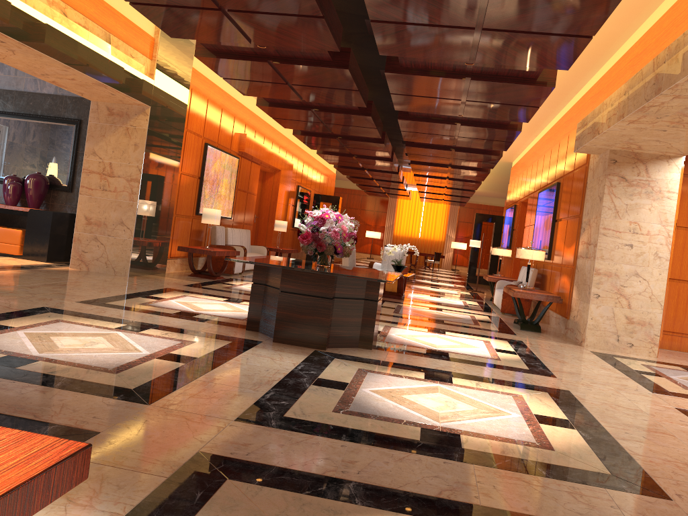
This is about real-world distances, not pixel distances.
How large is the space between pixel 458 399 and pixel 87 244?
7283 millimetres

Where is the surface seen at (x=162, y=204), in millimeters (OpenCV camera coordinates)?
(-3149, -513, 10315)

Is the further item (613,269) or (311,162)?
(311,162)

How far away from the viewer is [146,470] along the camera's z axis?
253cm

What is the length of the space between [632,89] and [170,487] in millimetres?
5923

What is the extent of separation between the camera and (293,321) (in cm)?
566

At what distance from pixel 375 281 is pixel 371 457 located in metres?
2.50

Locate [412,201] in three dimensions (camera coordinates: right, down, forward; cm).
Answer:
(377, -179, 3292)

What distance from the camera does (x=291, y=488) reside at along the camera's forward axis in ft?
8.32

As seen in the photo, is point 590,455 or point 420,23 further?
point 420,23

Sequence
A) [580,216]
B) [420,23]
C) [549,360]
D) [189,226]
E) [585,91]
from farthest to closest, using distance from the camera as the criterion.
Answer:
[189,226]
[585,91]
[580,216]
[549,360]
[420,23]

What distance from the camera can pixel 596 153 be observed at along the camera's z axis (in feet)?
28.2

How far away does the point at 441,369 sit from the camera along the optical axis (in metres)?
5.41

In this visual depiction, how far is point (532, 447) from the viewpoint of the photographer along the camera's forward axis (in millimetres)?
3525

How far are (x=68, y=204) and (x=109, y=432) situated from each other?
8.93 m

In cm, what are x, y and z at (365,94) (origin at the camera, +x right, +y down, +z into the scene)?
(36, -228, 973)

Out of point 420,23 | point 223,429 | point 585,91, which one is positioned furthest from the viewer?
point 585,91

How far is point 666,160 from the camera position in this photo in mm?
8043

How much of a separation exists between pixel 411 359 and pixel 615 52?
5.68 metres

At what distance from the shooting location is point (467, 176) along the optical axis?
57.3 feet

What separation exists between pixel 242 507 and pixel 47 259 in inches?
354

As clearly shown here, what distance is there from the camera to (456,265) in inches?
1286

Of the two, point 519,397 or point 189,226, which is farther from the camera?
point 189,226
